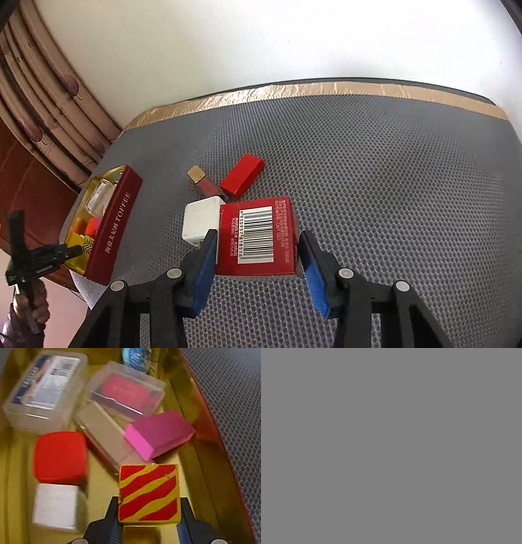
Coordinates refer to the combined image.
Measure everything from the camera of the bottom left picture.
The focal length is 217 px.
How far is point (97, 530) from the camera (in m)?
0.085
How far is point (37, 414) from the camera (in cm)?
16.1
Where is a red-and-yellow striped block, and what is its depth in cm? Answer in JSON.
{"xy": [150, 495], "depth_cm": 10.0}
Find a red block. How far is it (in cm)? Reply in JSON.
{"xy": [61, 457], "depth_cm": 16.1}
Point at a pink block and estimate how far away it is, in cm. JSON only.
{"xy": [158, 434], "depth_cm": 16.6}
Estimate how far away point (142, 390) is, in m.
0.206
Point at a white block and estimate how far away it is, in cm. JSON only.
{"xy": [56, 509], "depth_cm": 12.8}
